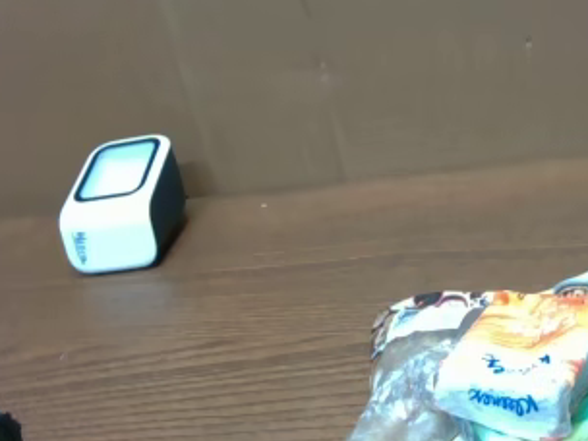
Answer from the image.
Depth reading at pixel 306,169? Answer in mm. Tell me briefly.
Roughly 656 mm from the viewpoint.
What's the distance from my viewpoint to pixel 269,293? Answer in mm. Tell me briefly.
I'd estimate 493 mm.
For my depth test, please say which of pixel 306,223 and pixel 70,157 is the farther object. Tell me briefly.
Pixel 70,157.
